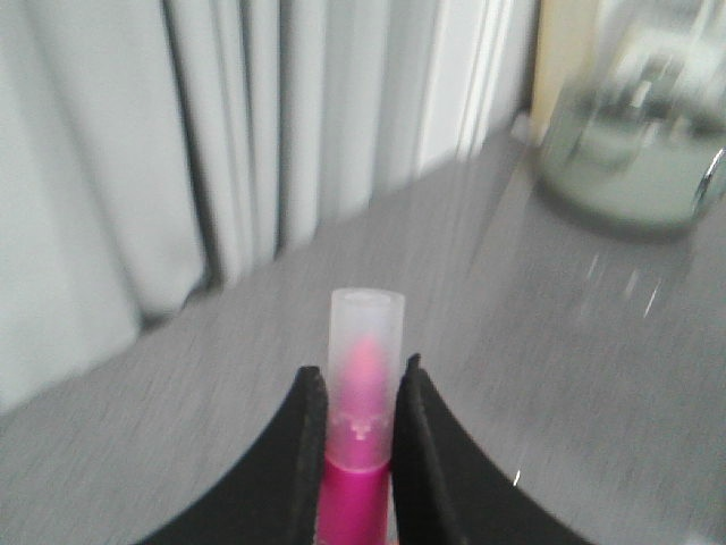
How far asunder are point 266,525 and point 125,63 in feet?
1.513

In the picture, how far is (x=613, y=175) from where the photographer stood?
0.720m

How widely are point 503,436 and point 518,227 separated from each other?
371 millimetres

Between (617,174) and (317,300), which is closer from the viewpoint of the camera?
(317,300)

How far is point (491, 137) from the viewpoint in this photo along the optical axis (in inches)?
41.11

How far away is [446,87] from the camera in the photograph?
33.18 inches

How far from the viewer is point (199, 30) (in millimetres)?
475

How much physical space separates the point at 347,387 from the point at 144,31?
0.430 metres

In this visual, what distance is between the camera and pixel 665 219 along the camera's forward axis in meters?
0.732

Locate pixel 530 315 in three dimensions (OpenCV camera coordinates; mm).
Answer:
(182, 71, 613)

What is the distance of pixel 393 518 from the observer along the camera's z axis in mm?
149

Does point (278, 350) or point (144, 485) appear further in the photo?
point (278, 350)

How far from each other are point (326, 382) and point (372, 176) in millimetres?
675

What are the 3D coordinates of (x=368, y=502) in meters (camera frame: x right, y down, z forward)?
(0.001, 0.049, 0.109)

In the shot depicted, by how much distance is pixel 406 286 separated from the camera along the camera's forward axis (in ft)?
2.100

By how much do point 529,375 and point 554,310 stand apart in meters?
0.117

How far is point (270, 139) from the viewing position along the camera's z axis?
1.984ft

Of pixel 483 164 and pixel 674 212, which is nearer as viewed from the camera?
pixel 674 212

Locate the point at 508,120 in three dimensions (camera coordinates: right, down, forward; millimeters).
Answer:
(277, -247, 1074)

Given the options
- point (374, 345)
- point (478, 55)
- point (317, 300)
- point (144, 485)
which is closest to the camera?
point (374, 345)

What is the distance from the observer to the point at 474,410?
491 millimetres

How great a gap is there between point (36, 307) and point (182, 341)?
135 millimetres

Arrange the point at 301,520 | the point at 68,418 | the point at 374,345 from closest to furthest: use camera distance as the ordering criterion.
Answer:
the point at 301,520 < the point at 374,345 < the point at 68,418
